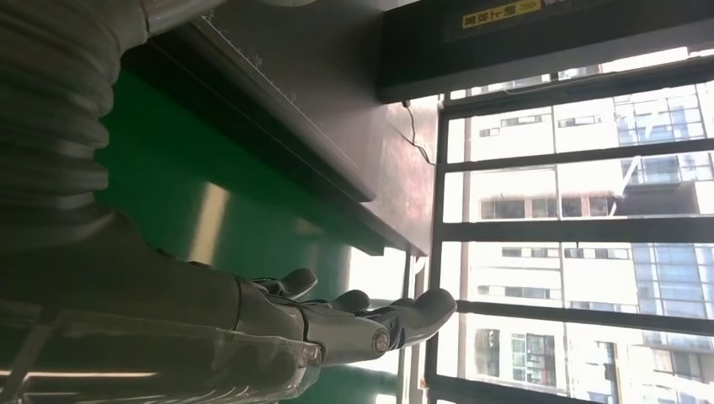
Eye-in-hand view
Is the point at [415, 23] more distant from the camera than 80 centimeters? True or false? false
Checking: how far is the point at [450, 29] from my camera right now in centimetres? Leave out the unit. 45.5
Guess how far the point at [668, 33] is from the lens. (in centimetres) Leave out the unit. 34.6
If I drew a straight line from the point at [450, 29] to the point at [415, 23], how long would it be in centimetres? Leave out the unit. 5.3
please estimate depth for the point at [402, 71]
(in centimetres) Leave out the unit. 47.1
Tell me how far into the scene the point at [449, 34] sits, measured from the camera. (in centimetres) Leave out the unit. 45.4
